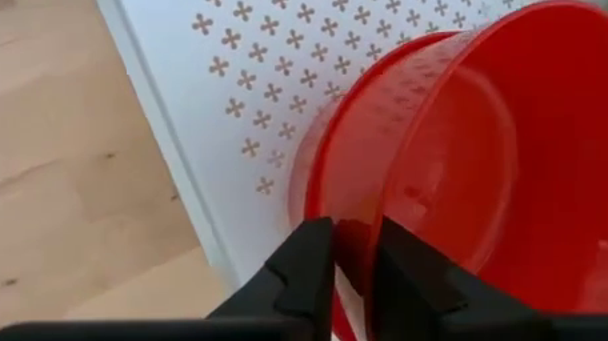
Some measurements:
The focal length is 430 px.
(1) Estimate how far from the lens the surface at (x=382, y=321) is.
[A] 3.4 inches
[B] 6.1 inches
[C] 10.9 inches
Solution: A
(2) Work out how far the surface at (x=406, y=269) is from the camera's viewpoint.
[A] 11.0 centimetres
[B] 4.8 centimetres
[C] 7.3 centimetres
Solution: C
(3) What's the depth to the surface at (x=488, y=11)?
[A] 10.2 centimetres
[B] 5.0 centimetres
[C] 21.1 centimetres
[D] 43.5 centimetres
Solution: C
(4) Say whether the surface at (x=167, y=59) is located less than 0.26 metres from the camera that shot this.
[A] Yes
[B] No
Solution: A
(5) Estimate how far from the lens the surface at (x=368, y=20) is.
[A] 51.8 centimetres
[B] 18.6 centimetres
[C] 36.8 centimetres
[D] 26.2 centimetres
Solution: B
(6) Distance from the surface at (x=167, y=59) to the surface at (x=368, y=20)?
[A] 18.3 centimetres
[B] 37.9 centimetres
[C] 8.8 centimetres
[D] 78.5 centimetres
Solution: C
